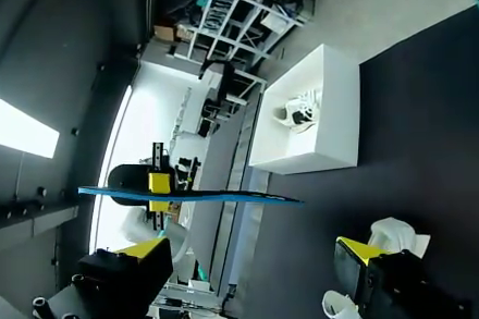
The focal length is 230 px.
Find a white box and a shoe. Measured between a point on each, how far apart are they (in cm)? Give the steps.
White box: pixel (328, 146), depth ≈ 48.7 cm
Shoe: pixel (298, 115), depth ≈ 72.3 cm
Gap in the image plane ≈ 11.2 cm
Depth gap = 72.3 - 48.7 = 23.6 cm
Total distance = √(gap in the image plane² + depth gap²) = √(11.2² + 23.6²) = 26.1 cm
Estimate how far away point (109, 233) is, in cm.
395.6
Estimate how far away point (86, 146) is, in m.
3.836
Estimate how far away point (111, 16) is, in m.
3.107
